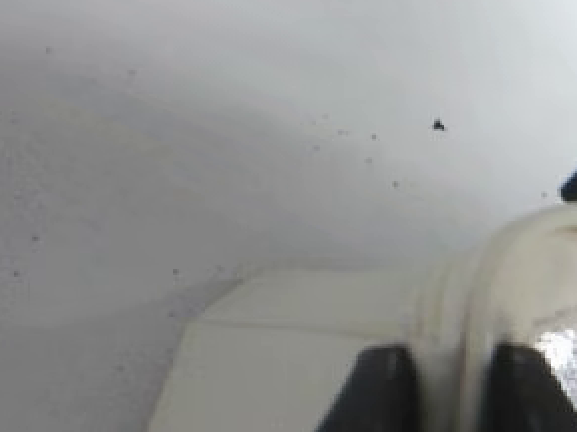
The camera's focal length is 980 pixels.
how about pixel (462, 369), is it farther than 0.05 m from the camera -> yes
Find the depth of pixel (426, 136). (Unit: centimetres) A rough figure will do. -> about 27 cm
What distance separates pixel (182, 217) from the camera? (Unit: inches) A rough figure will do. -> about 10 in
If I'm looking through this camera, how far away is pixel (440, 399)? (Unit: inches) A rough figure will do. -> about 4 in
